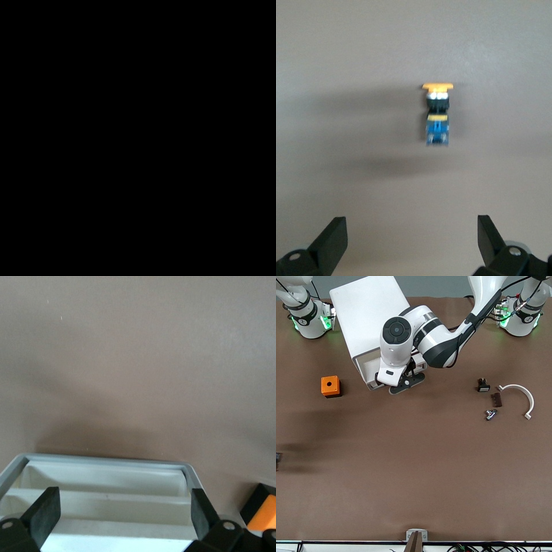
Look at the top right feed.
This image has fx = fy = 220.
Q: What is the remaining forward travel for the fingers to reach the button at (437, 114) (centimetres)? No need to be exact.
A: 13
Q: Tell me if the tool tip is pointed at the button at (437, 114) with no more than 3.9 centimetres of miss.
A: nope
